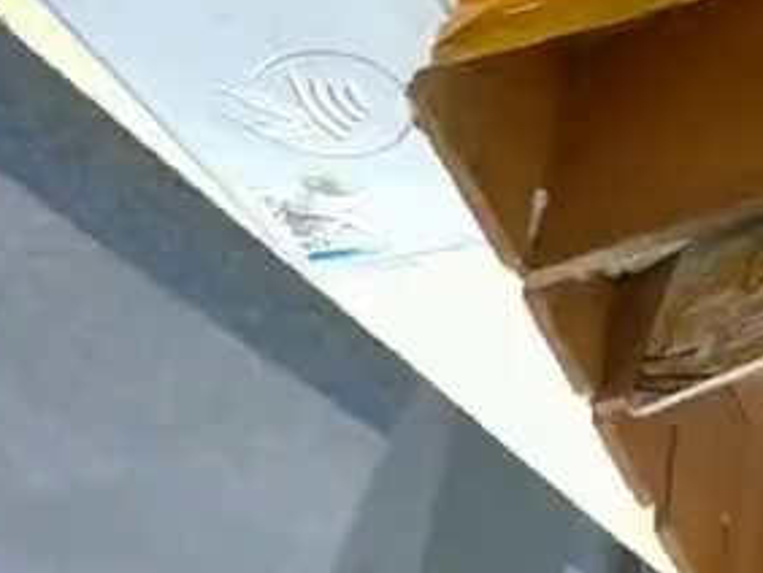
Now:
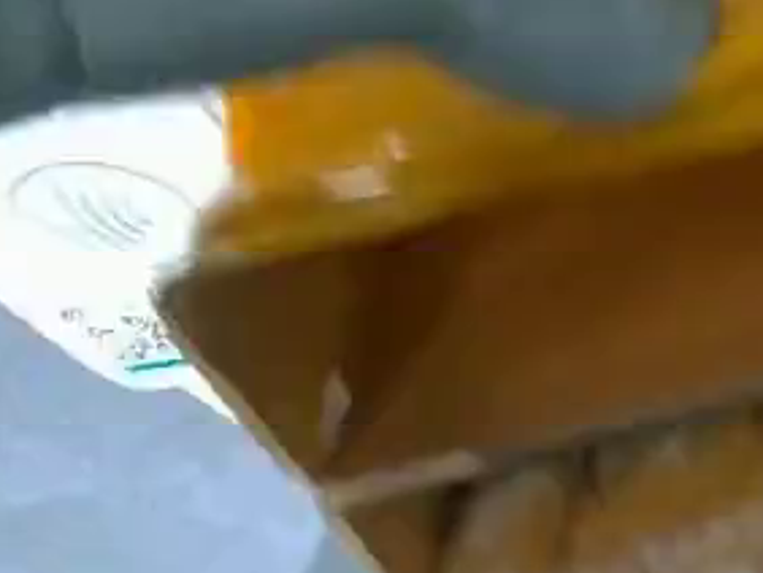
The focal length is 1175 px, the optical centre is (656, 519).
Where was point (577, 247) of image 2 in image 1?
[756, 61]
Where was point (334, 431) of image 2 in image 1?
[537, 228]
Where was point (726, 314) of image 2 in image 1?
out of view
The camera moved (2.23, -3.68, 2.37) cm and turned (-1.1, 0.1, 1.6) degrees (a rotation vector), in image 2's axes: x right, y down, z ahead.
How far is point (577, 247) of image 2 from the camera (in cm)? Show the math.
Same point in image 1: (756, 61)
Lens distortion: small
Without the rotation = (756, 61) rotated by (1.1, -0.1, -1.6) degrees = (741, 32)
Parallax in y = 32 - 247 = -215 px
Pixels from centre = 32 - 519 = -487 px
Depth = (focal length * move down - pixels from centre * move ahead) / parallax = (1175 * (-3.68) - (-487) * 2.37) / (-215) = (-4324 - (-1154.19)) / (-215) = -3169.81 / (-215) = 14.7 cm
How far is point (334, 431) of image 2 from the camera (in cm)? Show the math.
Same point in image 1: (537, 228)
Lens distortion: small
Without the rotation = (537, 228) rotated by (1.1, -0.1, -1.6) degrees = (526, 207)
Parallax in y = 207 - 431 = -224 px
Pixels from centre = 207 - 519 = -312 px
Depth = (focal length * move down - pixels from centre * move ahead) / parallax = (1175 * (-3.68) - (-312) * 2.37) / (-224) = (-4324 - (-739.44)) / (-224) = -3584.56 / (-224) = 16.0 cm
